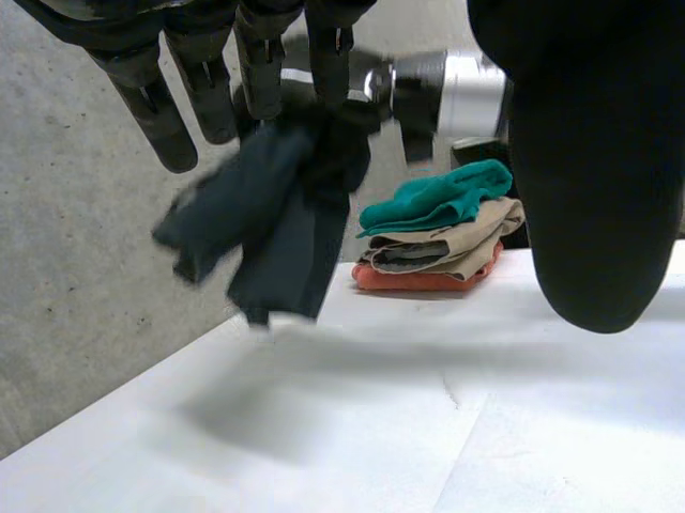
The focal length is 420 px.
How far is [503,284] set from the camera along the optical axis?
61.4 cm

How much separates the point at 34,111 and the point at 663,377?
0.799 meters

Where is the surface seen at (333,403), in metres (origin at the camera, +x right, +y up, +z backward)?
(-0.011, -0.153, -0.447)

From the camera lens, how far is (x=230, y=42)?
85.6 centimetres

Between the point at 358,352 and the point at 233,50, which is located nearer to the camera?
the point at 358,352

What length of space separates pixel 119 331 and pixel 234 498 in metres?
0.410

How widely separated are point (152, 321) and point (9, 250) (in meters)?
0.225

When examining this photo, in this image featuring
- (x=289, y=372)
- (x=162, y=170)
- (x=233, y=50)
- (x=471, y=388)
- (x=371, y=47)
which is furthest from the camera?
(x=371, y=47)

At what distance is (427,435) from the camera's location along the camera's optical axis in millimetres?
366

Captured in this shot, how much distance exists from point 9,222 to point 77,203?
0.090 metres

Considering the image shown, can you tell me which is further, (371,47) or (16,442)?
(371,47)

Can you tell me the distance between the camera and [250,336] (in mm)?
697

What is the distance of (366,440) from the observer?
1.246 ft

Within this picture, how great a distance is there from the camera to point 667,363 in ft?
1.211

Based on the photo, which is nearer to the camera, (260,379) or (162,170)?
(260,379)

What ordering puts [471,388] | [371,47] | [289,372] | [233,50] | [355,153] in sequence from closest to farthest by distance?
[355,153] → [471,388] → [289,372] → [233,50] → [371,47]

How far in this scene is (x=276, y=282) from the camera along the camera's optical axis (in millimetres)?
327

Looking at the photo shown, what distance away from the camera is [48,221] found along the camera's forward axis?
58.7 cm

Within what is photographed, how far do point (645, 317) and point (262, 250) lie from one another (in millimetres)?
406

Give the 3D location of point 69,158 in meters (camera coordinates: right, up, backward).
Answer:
(-0.403, 0.149, -0.612)

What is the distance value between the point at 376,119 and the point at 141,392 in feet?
1.698

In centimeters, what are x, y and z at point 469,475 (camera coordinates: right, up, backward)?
(9.5, -16.2, -31.4)

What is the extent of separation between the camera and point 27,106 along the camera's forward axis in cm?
57.3
